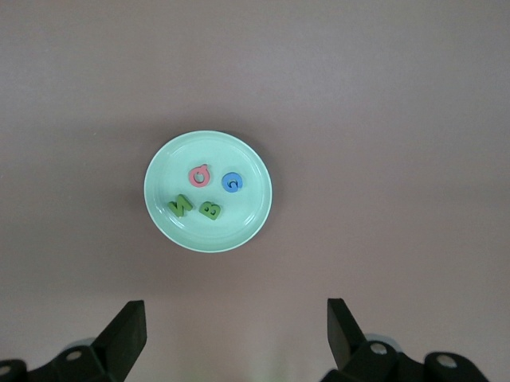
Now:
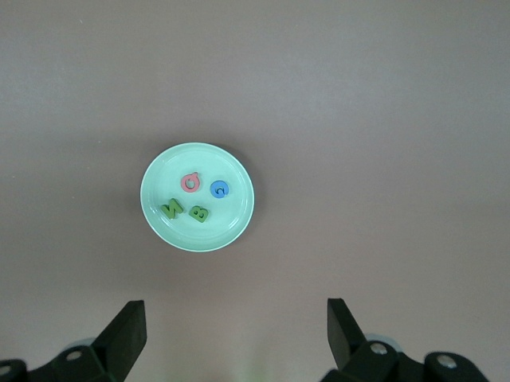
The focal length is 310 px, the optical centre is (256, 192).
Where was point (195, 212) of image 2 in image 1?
[206, 209]
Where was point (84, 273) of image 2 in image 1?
[87, 277]
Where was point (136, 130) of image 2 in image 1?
[136, 118]
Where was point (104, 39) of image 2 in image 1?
[94, 12]
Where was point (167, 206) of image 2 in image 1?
[175, 203]
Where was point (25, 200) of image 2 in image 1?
[17, 200]
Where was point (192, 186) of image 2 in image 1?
[201, 180]
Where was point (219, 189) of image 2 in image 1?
[232, 182]
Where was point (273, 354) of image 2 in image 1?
[294, 357]
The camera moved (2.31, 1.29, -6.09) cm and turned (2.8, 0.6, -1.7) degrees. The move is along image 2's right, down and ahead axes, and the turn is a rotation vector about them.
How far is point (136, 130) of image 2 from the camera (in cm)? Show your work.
Same point in image 1: (136, 118)
Lens distortion: small
Without the rotation = (136, 118) rotated by (-2.8, -0.6, 1.7) degrees = (136, 130)
Disparity in x = 136 - 136 = 0 px, too small to triangulate
Depth by eye ≈ 53.2 cm
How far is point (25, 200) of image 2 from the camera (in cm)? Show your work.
Same point in image 1: (17, 200)
Lens distortion: small
Without the rotation = (17, 200) rotated by (-2.8, -0.6, 1.7) degrees = (11, 208)
Disparity in x = 11 - 25 = -14 px
Pixels from centre = 11 - 256 = -245 px
Depth = (focal length * move right - pixels from centre * move ahead) / disparity = (310 * 2.31 - (-245) * (-6.09)) / (-14) = (716.1 - 1492.05) / (-14) = -775.95 / (-14) = 55.4 cm
